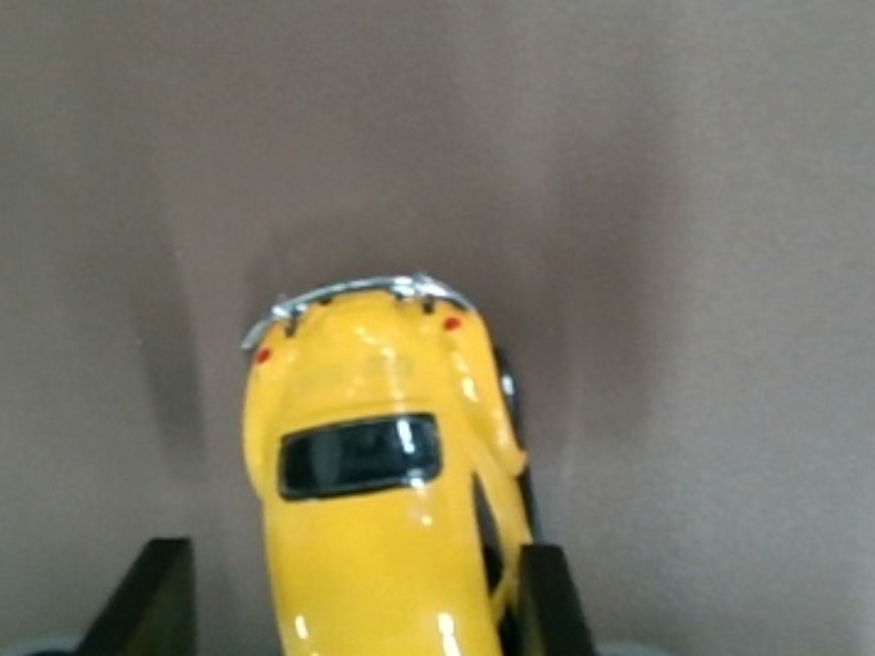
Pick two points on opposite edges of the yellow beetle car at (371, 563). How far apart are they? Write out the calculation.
Physical size: about 4.2 cm
Opposite edges: (271, 581), (531, 535)
Apparent size = sqrt((531 - 271)^2 + (581 - 535)^2) = 264 px
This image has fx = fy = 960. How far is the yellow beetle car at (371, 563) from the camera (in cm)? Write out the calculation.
Depth = focal length * physical size / apparent size = 960 * 4.2 / 264 = 15.3 cm
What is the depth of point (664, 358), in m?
0.165
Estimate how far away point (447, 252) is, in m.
0.166
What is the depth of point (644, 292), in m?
0.164
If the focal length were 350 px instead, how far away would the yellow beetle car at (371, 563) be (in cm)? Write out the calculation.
Depth = focal length * physical size / apparent size = 350 * 4.2 / 264 = 5.6 cm
